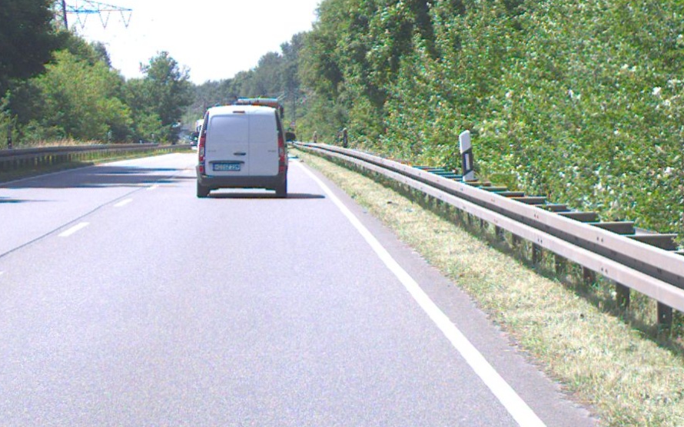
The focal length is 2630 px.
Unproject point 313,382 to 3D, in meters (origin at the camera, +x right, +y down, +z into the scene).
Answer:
(-0.16, 0.95, 14.97)

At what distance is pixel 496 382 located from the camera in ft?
48.8

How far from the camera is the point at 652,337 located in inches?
658

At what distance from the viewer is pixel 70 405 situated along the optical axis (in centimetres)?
1376

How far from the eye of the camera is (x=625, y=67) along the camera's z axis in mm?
31496

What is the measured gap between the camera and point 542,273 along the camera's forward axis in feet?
76.3

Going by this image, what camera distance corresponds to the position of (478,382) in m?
14.9

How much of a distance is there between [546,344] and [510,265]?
835 cm

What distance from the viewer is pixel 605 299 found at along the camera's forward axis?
64.0 ft

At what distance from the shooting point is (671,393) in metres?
13.6

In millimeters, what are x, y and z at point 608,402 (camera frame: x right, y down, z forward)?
(1376, 969, 13678)

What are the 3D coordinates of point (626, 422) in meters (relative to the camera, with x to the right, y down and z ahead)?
(1.37, 1.00, 12.77)

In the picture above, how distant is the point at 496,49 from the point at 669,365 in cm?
4202

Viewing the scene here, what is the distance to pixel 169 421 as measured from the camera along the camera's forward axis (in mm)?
13006
